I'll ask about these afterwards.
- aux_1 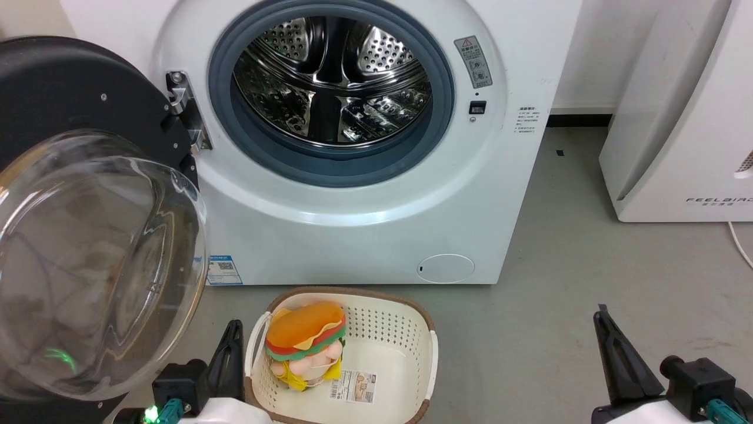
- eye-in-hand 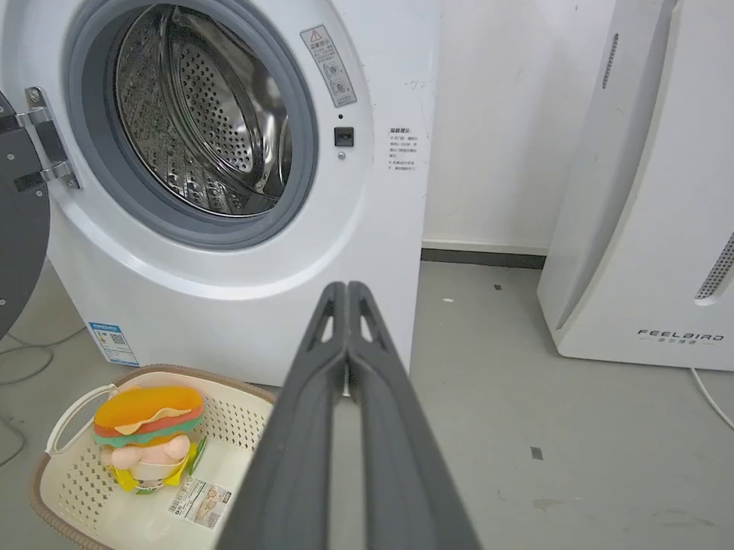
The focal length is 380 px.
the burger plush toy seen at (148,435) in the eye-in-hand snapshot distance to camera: 49.1 centimeters.
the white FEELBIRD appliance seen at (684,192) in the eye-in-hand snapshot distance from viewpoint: 54.3 centimeters.
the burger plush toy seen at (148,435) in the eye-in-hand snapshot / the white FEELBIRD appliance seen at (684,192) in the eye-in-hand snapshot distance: 81.6 centimeters.
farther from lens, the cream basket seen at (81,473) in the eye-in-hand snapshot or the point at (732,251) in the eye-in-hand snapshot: The point at (732,251) in the eye-in-hand snapshot.
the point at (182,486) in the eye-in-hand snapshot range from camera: 55.1 centimeters.
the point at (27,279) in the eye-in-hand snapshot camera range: 46.7 centimeters.
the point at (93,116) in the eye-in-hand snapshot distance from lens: 46.9 centimeters.
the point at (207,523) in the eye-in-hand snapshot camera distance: 51.6 centimeters.
